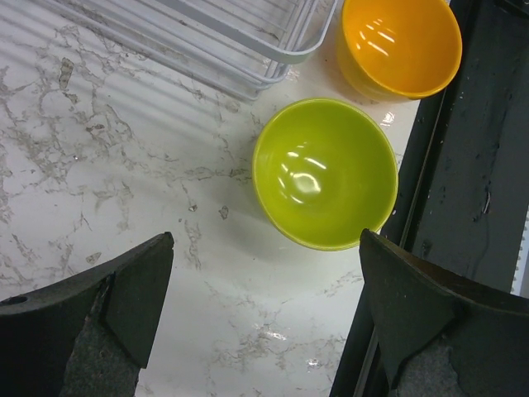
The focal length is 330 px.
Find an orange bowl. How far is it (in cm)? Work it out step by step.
Position in the image: (401, 45)
Edge pixels: (335, 50), (461, 50)
Span in pixels = 461 − 335 = 126 px
Physical span ≈ 10.8 cm
Distance = focal length × physical span / span in pixels = 330 × 10.8 / 126 = 28.3 cm
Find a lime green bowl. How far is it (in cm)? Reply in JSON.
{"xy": [324, 173], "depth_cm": 27.2}
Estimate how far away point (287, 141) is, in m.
0.254
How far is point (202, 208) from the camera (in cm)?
26.5
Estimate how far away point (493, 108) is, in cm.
34.4
